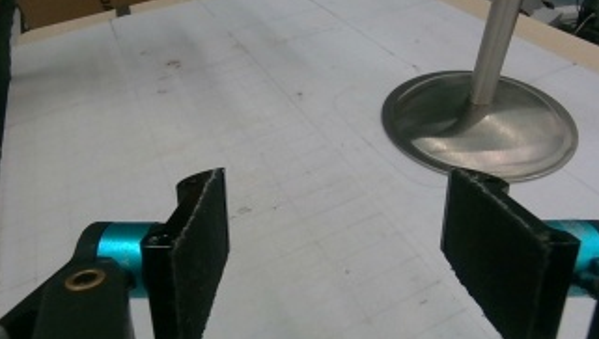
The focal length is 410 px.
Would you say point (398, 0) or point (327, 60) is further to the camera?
point (398, 0)

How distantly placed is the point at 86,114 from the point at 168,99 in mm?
77

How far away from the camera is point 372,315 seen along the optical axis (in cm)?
21.3

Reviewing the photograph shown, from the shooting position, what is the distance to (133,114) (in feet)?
1.219

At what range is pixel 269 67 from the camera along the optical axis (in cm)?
41.8

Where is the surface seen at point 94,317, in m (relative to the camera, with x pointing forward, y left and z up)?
(0.055, 0.028, -0.021)

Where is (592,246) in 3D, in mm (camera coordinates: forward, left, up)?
(72, -52, -14)

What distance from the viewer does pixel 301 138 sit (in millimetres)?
329

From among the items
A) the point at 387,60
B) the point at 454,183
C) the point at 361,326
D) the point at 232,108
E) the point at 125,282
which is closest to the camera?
the point at 125,282

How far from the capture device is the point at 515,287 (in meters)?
0.076

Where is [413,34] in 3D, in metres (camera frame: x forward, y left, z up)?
(0.451, -0.125, 0.149)

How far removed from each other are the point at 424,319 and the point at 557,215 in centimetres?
11.7

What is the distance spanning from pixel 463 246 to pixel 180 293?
0.064 meters

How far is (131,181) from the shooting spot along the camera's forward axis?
0.304 metres

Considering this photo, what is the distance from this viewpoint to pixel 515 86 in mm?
351

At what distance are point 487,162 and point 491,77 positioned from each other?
0.063 m

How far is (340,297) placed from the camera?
8.75 inches

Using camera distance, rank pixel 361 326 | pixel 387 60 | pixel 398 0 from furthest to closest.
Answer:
pixel 398 0 → pixel 387 60 → pixel 361 326

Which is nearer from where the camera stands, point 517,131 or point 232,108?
point 517,131

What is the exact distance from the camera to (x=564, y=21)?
163.4 cm

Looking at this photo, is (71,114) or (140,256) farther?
(71,114)

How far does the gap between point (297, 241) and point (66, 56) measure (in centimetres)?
39.1
